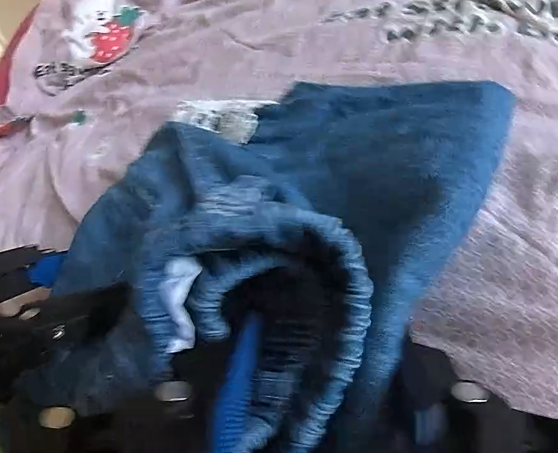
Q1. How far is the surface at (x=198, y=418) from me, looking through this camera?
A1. about 7.3 centimetres

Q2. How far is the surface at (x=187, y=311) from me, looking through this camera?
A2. about 10.7 centimetres

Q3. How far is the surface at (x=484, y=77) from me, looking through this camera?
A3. about 15.7 centimetres

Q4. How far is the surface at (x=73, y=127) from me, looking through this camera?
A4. about 42.7 centimetres

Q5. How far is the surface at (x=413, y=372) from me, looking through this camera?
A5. about 8.6 centimetres

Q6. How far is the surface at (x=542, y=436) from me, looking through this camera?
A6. about 6.2 centimetres

